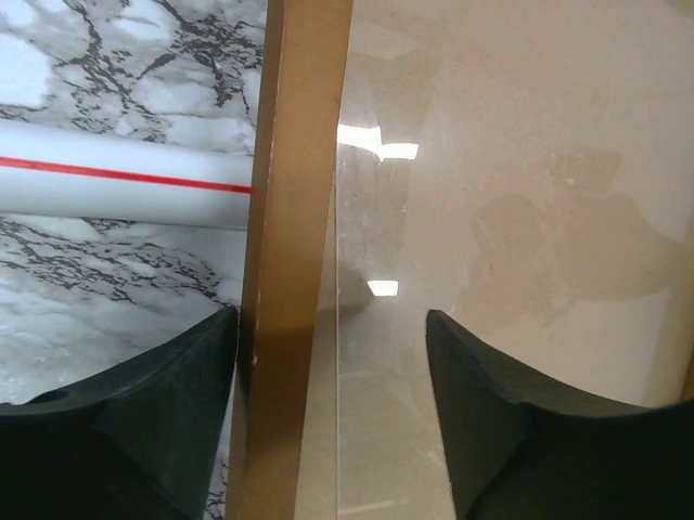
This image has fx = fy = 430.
Say the depth of the spot at pixel (338,479). About 179 mm
Which one is less deep in the scene, the spot at pixel (15,163) or the spot at pixel (573,389)? The spot at pixel (573,389)
What's the as-the-crow-flies distance from the spot at pixel (573,389) to the spot at pixel (338,479)? About 127 mm
Depth of the spot at pixel (647,450) from the viewer? About 43 mm
